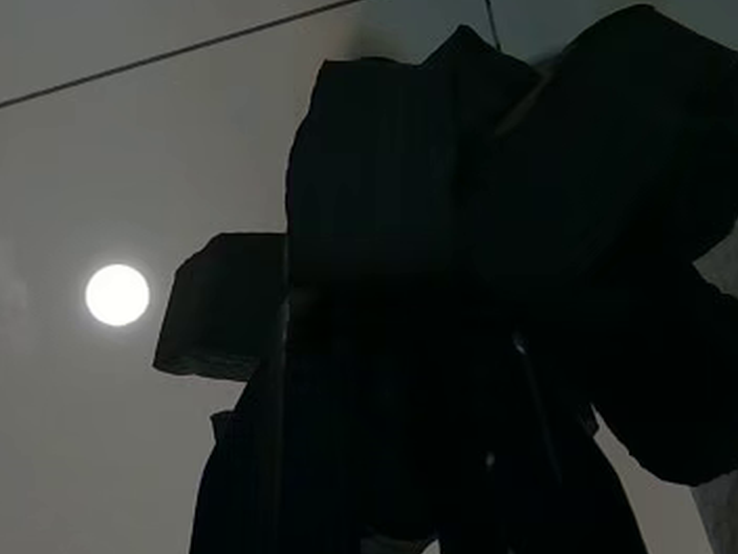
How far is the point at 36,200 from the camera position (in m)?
0.61

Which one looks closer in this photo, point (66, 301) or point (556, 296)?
point (556, 296)

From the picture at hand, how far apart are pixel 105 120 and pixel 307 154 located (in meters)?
0.54

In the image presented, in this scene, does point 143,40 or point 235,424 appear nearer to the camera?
point 235,424

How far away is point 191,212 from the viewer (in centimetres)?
62.9

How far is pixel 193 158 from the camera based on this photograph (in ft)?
2.03

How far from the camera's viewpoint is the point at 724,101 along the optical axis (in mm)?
102

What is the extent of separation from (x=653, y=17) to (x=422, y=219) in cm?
4.7

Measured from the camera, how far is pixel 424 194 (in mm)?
92

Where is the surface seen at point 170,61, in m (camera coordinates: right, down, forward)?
(-0.143, -0.155, 0.597)

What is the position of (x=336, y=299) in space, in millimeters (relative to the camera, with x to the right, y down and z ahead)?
(-3, 2, 89)

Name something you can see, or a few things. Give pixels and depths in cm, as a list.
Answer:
- dark scrap [567,208]: 9.4 cm

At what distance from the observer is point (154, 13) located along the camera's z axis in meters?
0.58

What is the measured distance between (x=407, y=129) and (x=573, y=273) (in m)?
0.02

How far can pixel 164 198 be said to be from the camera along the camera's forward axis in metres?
0.62

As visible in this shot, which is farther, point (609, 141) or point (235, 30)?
point (235, 30)

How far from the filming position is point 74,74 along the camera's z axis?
58.6cm
